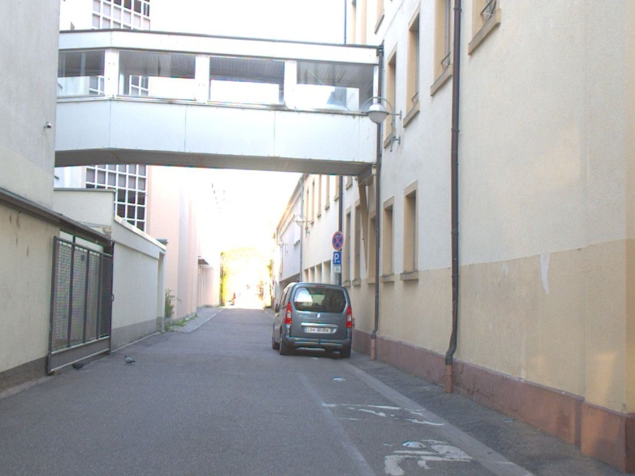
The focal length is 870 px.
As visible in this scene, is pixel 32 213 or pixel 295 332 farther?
pixel 295 332

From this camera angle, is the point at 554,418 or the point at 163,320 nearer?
the point at 554,418

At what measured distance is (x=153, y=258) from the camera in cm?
2738

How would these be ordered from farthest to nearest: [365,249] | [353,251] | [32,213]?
1. [353,251]
2. [365,249]
3. [32,213]

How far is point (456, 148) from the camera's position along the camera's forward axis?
12.8 m

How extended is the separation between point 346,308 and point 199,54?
687 centimetres

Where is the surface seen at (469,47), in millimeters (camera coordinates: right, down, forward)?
(2212, -2638, 12729)

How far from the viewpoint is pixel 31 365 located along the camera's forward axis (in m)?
11.9

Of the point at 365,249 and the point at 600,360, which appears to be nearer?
the point at 600,360

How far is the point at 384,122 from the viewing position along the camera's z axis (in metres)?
18.1

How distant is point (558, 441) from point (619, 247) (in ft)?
7.64

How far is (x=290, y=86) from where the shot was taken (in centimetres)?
2077

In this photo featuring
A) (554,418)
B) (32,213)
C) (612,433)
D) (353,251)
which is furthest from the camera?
(353,251)

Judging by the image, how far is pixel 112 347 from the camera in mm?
18706

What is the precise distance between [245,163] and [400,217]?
487 cm

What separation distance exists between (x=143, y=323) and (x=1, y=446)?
18053mm

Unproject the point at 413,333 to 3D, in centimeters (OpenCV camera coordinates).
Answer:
(182, 170, 1640)

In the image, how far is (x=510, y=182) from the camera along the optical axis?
1049 cm

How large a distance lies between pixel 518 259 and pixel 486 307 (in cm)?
148

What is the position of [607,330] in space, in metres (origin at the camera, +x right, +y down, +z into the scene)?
(2.41, 0.73, 7.26)

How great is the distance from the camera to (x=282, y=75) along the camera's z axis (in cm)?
2277

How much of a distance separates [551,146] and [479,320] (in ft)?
10.7

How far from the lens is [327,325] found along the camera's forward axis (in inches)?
848
